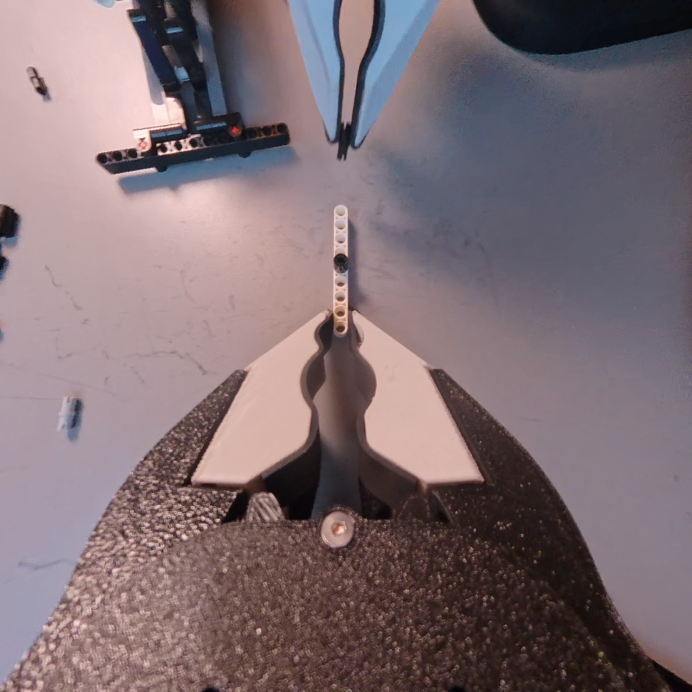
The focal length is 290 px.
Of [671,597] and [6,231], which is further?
[6,231]

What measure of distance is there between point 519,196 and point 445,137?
0.06 metres

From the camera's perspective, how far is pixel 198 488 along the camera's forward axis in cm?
6.3

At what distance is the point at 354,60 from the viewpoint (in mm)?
181

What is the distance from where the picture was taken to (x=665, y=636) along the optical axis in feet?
0.43

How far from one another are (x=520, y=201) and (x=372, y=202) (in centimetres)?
8.6

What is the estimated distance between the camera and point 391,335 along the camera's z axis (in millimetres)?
154

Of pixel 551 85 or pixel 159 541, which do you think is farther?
pixel 551 85

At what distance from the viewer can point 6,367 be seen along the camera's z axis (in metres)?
0.15

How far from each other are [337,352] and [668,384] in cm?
17.2

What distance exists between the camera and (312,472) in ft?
0.24

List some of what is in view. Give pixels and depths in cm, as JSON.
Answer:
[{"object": "black beam assembly", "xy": [194, 146], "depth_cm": 16.1}, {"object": "thin white beam", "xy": [340, 239], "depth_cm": 16.0}, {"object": "pin", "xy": [341, 150], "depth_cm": 14.0}]

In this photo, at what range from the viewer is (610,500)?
0.14 meters

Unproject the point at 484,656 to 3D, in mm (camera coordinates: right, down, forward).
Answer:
(19, 42, 39)

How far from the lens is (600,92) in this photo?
17.9 centimetres

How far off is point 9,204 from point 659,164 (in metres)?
0.37

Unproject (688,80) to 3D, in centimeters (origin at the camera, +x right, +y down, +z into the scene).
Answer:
(21.4, -16.6, 18.2)
